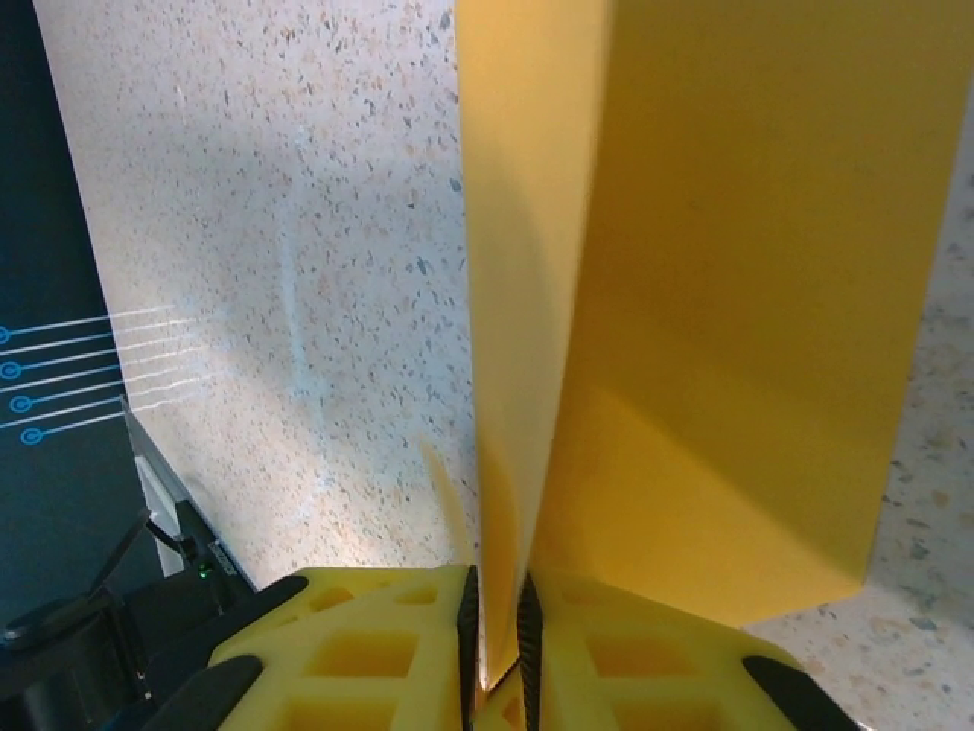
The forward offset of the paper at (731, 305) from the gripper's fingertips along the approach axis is 2 centimeters.
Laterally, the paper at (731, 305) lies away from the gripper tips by 4 centimeters right.
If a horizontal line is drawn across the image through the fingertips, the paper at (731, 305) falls above it.
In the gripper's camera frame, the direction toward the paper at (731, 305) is up.
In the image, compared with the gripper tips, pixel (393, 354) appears higher.
